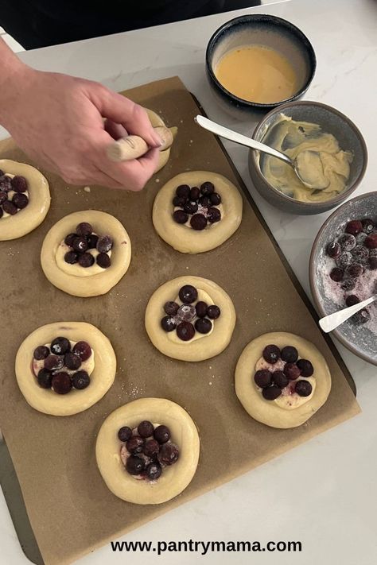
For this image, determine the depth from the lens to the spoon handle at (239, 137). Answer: 81.1 centimeters
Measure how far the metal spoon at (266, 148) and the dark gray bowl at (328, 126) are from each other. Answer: 8.4 centimeters
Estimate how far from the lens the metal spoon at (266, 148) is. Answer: 82.3 centimeters
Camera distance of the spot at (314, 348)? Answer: 82.1 centimeters
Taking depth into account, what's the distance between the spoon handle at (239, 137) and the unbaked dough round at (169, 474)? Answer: 36.0 centimeters
